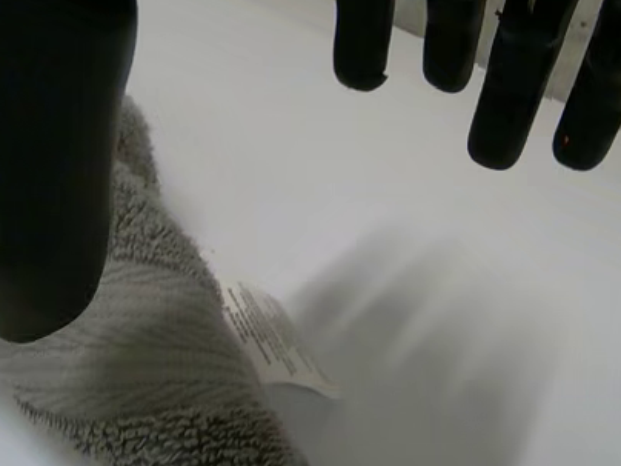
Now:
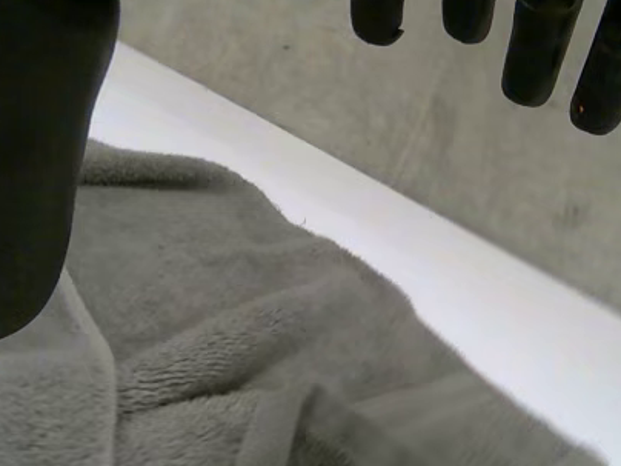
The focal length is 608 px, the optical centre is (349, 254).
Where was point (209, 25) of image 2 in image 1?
out of view
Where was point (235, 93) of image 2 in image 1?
out of view
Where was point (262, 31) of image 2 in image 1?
out of view
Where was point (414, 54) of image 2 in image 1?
out of view
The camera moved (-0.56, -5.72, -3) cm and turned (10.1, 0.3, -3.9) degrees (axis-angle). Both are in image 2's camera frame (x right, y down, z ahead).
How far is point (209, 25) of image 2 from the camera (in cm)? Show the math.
Match in image 1: out of view, so can't triangulate
Depth ≈ 84.8 cm
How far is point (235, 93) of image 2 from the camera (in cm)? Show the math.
Match in image 1: out of view, so can't triangulate
Depth ≈ 84.7 cm
